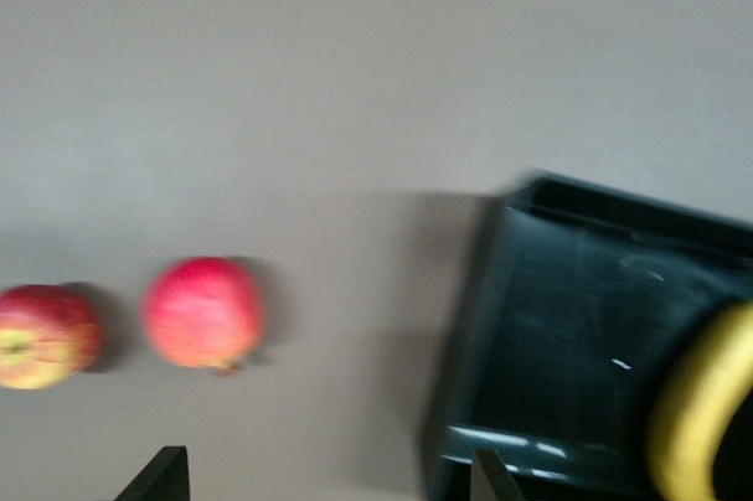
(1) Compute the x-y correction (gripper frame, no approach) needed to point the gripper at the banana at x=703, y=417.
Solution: right by 27.2 cm, down by 5.0 cm
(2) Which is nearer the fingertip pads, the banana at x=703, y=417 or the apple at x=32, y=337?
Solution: the apple
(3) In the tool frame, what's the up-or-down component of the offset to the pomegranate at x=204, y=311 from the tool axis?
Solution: up by 3.7 cm
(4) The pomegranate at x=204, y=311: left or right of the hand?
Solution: left
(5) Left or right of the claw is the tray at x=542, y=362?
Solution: right
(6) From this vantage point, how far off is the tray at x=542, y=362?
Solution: 39.3 cm
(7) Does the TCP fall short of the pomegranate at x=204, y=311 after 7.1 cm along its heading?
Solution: yes
